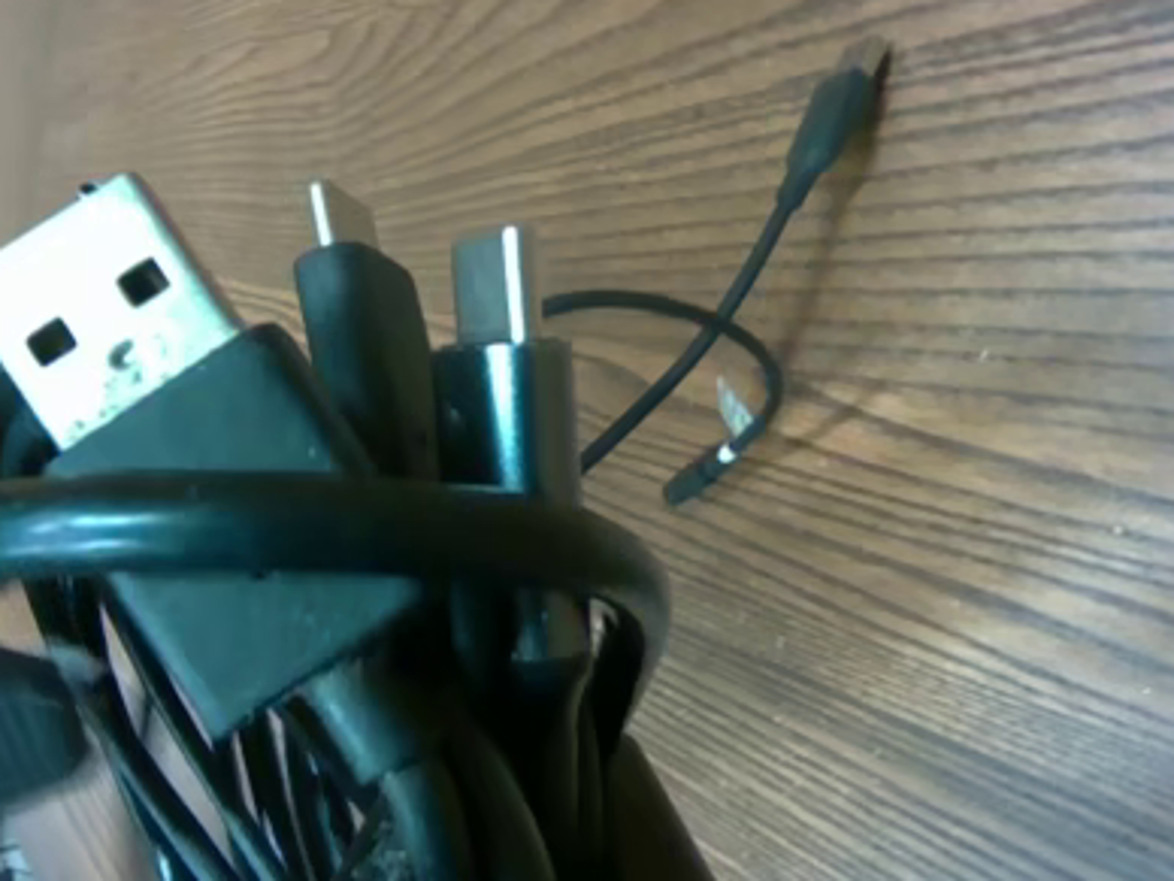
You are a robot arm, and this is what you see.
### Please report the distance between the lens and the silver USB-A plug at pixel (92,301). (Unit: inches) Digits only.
3

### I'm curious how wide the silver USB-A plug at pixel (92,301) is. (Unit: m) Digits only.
0.02

